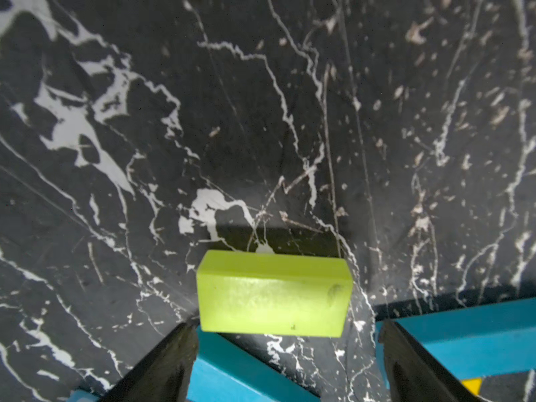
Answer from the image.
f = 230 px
Operator: How far are the tips of the gripper jaws from the lime green block at pixel <273, 295> in mm?
Robot: 20 mm
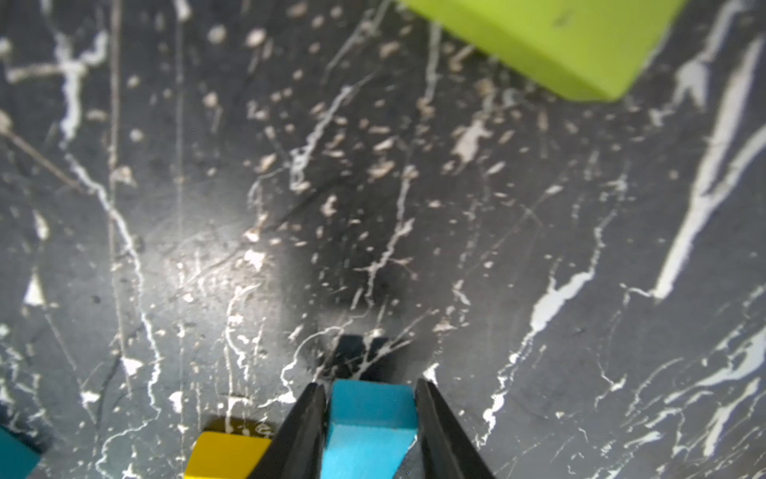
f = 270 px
Operator: How far are the tips of the gripper jaws from the lime green block at pixel <551, 38>?
a) 278 mm
b) 455 mm
c) 103 mm
d) 169 mm
Robot: c) 103 mm
